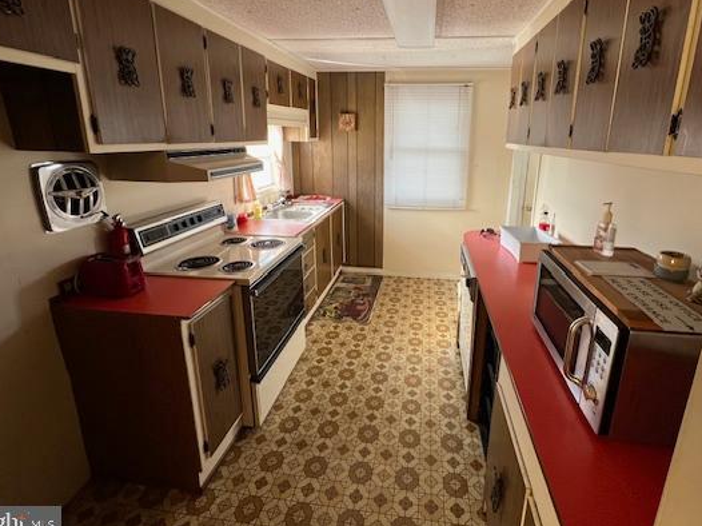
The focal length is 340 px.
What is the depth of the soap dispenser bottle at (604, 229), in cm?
157.9
